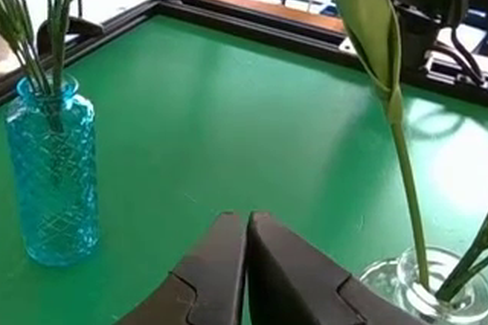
I'm about to grab the blue vase near (48, 119). How wide is it? Report lengths in mm. Digits only.
=> 49
how far is it the blue vase near (48, 119) to the stem near (423, 264)
Report lengths in mm. Digits only.
=> 211
